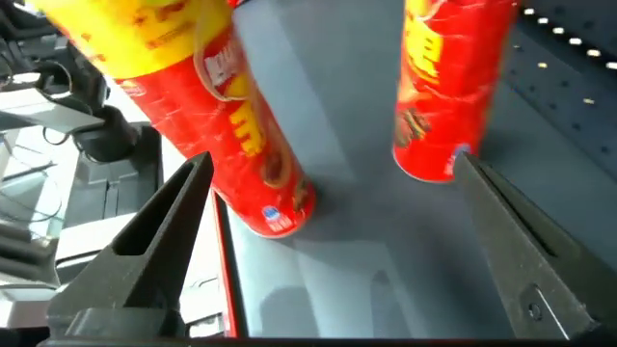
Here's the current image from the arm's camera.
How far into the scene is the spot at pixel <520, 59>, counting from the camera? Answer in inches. ~10.5 in
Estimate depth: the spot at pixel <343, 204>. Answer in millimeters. ~252 mm
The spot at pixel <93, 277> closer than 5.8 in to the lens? Yes
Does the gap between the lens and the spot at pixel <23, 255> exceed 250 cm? No
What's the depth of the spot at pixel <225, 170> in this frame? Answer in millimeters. ~195 mm
